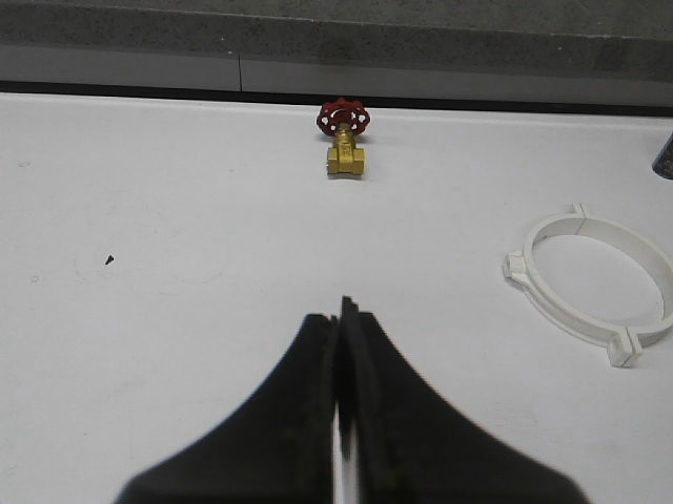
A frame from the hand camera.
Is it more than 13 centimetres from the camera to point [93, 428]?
Yes.
